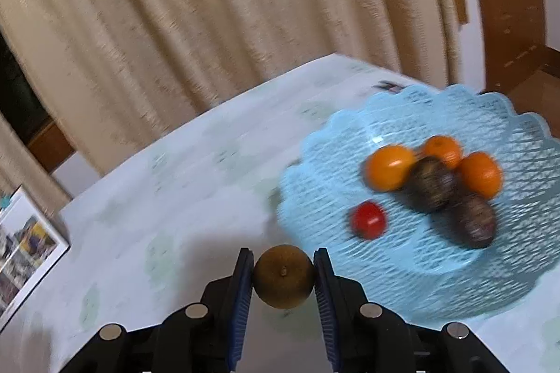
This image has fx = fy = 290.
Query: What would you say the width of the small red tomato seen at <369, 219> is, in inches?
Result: Approx. 1.1 inches.
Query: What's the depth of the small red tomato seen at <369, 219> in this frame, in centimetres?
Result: Approx. 20.4 centimetres.
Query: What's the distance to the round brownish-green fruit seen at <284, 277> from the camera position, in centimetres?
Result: Approx. 10.6 centimetres.
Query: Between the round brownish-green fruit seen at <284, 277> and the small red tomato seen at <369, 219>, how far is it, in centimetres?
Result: Approx. 11.7 centimetres.
